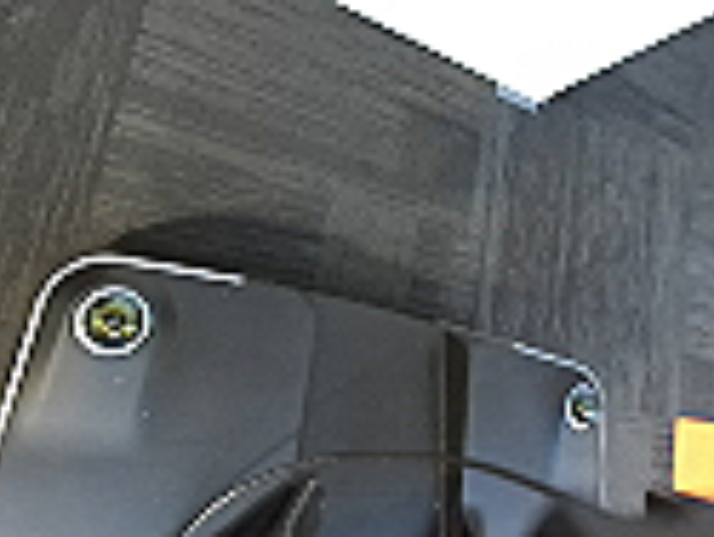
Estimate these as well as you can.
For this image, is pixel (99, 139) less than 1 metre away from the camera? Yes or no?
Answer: Yes.
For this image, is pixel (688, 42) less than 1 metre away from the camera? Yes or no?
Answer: No.
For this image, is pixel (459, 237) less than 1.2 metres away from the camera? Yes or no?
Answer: Yes.
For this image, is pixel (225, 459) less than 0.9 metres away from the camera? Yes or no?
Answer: Yes.
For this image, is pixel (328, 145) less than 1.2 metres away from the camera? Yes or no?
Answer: Yes.
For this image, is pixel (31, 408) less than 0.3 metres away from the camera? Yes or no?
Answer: No.
